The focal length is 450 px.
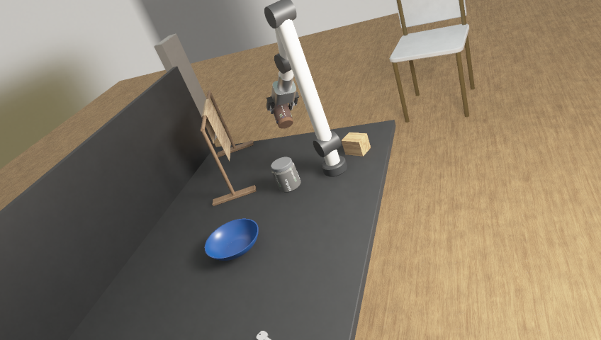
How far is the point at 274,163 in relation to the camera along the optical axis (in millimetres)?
1488

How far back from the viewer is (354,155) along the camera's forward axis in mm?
1557

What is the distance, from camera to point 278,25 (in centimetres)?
125.8

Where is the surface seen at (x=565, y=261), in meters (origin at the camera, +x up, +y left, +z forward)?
(-0.351, -1.024, 1.739)

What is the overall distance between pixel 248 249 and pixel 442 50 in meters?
1.93

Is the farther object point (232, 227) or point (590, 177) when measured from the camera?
point (590, 177)

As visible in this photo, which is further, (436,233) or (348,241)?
(436,233)

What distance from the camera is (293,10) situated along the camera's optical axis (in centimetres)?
125.0

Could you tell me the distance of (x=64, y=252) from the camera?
1.25 metres

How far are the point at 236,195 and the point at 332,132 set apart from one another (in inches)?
15.80

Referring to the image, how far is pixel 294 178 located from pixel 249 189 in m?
0.19

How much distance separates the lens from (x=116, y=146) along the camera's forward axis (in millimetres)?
1470

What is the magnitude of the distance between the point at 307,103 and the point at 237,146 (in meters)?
0.60

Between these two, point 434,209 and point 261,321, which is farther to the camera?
point 434,209

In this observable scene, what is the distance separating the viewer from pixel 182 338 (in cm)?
110.1

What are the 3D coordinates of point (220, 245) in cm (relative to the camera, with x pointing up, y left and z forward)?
(-22.6, 23.9, 135.3)

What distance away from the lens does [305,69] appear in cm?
132.9
